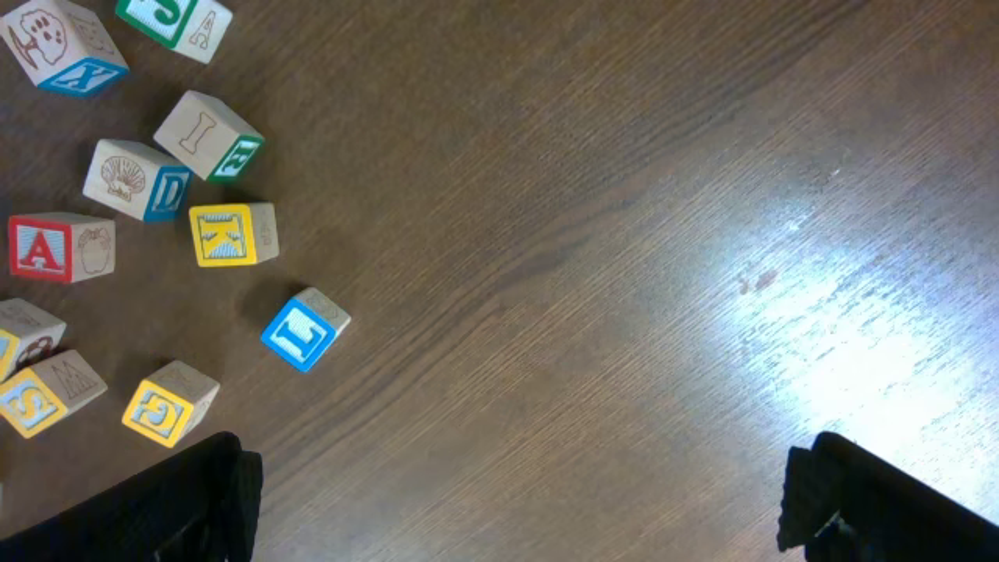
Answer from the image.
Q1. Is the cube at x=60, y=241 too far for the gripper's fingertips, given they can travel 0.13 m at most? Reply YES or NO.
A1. YES.

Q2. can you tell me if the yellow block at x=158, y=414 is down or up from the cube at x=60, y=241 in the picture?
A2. Down.

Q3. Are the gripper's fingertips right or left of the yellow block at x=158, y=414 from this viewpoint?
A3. Right.

